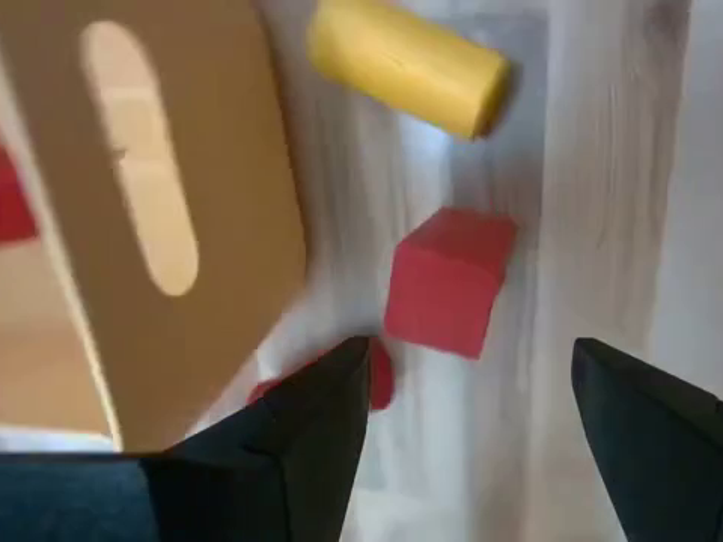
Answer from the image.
- offset to the yellow cylinder block located at (407,68), gripper frame (millimetres; use signs: + is right and down and forward): (-18, -64, 69)
- the red block located at (451,279) target offset from the fingertips (millimetres; use signs: + is right and down and forward): (-4, -6, 34)
